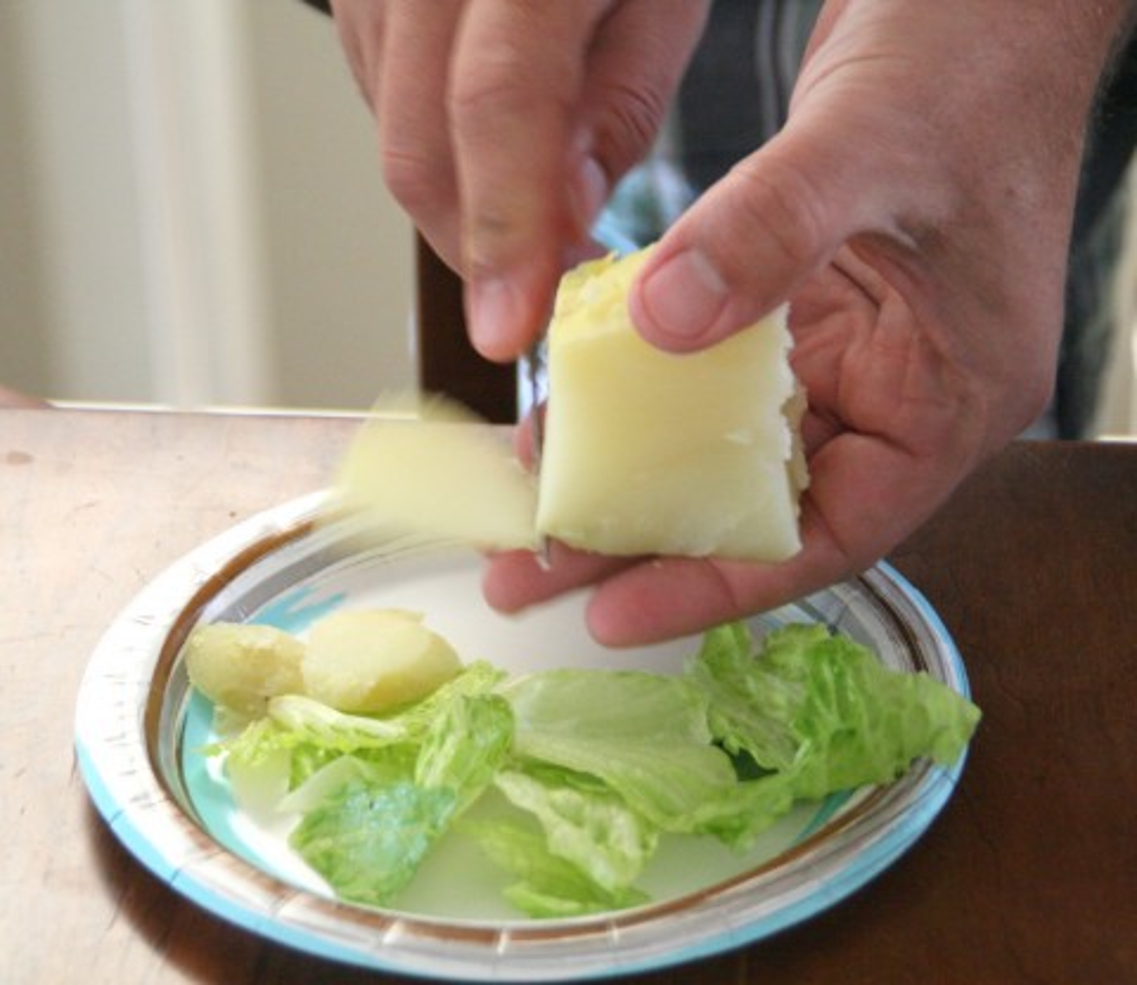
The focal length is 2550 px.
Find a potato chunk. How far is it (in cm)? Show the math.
Location: (375, 659)
Opposite edges: (304, 664), (455, 657)
Size in pixels = sqrt((455 - 304)^2 + (664 - 657)^2) = 151 px
Physical size ≈ 4.0 cm
Depth = focal length * physical size / size in pixels = 2550 * 4.0 / 151 = 67.5 cm
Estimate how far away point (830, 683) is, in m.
0.64
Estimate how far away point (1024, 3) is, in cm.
68.6
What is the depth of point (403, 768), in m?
0.65
